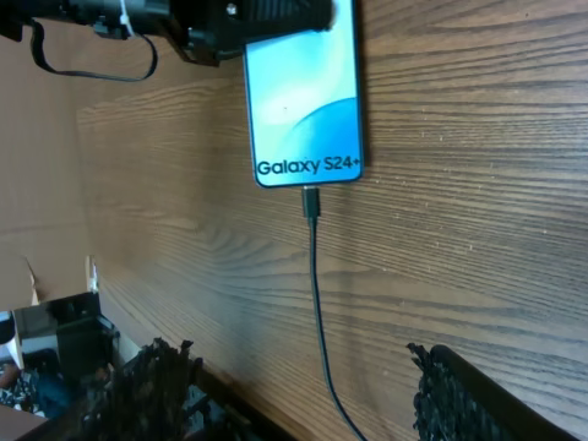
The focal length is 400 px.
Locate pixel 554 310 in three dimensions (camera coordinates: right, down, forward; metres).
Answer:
(0.142, 0.049, 0.210)

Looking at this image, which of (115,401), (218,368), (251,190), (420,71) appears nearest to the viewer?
(115,401)

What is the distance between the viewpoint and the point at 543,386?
22.0 cm

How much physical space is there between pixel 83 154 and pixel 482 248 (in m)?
0.770

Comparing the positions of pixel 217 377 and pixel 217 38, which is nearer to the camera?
pixel 217 38

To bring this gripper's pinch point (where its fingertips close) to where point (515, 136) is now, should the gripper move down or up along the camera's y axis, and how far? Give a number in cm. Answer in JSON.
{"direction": "up", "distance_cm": 8.0}

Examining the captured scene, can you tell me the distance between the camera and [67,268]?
0.808 metres

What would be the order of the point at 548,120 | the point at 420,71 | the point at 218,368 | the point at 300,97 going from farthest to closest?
the point at 218,368
the point at 300,97
the point at 420,71
the point at 548,120

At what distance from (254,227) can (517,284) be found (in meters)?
0.248

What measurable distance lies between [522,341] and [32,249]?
0.826m

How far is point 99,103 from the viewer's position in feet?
2.219

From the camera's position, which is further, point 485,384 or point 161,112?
point 161,112

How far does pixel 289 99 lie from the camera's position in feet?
0.878

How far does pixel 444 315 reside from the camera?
0.260 meters

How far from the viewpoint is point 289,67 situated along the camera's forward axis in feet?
0.869

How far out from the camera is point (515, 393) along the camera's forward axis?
0.232 m

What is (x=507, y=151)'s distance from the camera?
215mm

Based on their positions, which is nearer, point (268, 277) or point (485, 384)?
point (485, 384)

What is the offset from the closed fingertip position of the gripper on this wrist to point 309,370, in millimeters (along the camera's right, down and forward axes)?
(12, 106, 277)

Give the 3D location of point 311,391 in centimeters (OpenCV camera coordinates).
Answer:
(1.7, 16.1, 37.4)

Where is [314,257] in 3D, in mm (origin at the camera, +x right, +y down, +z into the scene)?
(17, 31, 332)

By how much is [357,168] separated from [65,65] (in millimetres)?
756

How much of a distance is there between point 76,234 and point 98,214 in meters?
0.084

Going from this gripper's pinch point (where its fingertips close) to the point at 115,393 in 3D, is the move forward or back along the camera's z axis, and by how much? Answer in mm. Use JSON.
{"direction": "back", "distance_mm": 27}

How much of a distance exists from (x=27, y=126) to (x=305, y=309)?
26.88 inches

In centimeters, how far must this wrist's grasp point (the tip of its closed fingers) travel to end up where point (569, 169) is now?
18.0

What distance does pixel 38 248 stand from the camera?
30.31 inches
